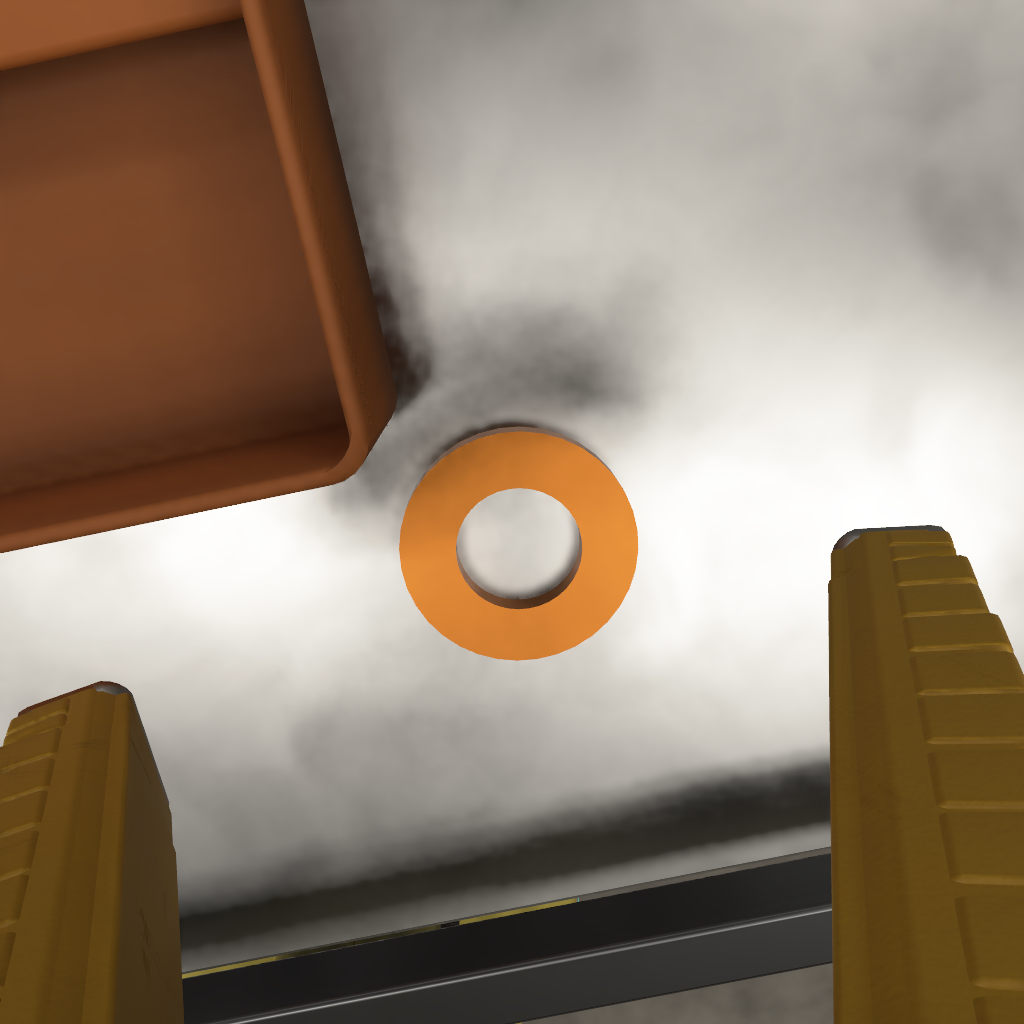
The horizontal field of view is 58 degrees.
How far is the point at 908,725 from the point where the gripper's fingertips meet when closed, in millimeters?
82

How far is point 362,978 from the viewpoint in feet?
0.852

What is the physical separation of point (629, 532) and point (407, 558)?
6.3cm

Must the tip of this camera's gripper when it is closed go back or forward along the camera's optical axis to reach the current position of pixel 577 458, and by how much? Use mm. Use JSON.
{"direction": "forward", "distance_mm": 91}

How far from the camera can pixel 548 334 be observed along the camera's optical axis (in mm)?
256

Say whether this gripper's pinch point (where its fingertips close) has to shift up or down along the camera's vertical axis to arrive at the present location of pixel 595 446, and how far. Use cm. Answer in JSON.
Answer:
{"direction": "up", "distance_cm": 4.8}

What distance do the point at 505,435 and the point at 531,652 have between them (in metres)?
0.065

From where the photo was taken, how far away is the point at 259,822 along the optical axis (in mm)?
292

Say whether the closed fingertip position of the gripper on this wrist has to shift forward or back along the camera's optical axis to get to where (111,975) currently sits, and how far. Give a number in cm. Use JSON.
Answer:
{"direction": "back", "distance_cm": 7.7}

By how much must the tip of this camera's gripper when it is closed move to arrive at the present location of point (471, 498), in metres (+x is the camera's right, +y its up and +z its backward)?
(-0.008, 0.033, -0.093)

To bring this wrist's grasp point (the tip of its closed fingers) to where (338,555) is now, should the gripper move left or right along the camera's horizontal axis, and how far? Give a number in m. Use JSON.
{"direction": "left", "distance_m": 0.047}

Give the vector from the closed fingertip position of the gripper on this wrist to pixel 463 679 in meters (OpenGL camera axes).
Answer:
(-0.011, -0.021, -0.116)

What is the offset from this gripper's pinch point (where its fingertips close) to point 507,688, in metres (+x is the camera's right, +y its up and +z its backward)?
(0.002, -0.024, -0.117)

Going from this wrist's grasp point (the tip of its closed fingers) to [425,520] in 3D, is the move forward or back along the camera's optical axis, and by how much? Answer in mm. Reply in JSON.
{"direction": "forward", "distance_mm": 94}

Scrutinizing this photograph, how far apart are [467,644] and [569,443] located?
6.6cm

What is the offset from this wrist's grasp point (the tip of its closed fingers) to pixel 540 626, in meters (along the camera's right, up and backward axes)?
(0.012, -0.004, -0.103)

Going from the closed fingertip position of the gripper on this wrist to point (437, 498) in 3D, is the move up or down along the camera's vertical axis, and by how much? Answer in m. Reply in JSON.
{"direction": "up", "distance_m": 0.033}

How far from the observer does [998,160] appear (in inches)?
9.74

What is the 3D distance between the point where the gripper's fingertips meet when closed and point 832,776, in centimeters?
7.9

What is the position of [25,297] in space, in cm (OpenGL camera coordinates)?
(-12.9, 5.7, -24.5)
